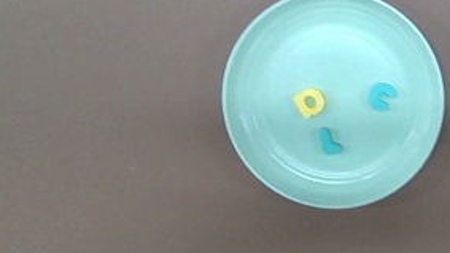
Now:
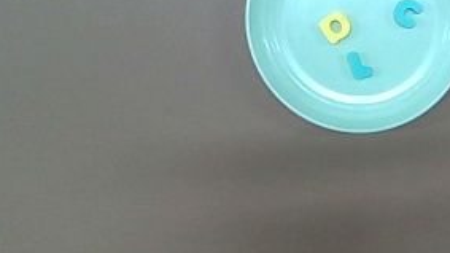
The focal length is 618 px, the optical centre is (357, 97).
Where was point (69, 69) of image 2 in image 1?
[50, 111]
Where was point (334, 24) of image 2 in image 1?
[309, 100]
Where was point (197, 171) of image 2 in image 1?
[163, 223]
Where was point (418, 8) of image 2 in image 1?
[393, 93]
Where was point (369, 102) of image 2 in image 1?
[335, 178]
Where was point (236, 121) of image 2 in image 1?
[205, 180]
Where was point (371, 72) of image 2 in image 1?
[341, 149]
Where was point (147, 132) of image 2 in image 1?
[118, 180]
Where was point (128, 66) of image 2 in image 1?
[107, 115]
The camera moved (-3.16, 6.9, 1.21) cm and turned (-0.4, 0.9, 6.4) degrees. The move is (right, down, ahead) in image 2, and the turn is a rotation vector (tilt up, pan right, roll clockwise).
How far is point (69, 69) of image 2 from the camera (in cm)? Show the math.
Same point in image 1: (50, 111)
Lens distortion: small
Without the rotation = (50, 111) rotated by (0.4, -0.9, -6.4) degrees = (41, 142)
Shift in y = 142 - 69 = 73 px
Pixels from centre = 142 - 97 = 45 px
Depth = (focal length * move down - pixels from centre * move ahead) / shift = (618 * 6.9 - 45 * 1.21) / 73 = (4264.2 - 54.45) / 73 = 4209.75 / 73 = 57.7 cm
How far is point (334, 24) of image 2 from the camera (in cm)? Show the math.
Same point in image 1: (309, 100)
Lens distortion: small
Without the rotation = (309, 100) rotated by (0.4, -0.9, -6.4) degrees = (300, 102)
Shift in y = 102 - 24 = 78 px
Pixels from centre = 102 - 97 = 5 px
Depth = (focal length * move down - pixels from centre * move ahead) / shift = (618 * 6.9 - 5 * 1.21) / 78 = (4264.2 - 6.05) / 78 = 4258.15 / 78 = 54.6 cm
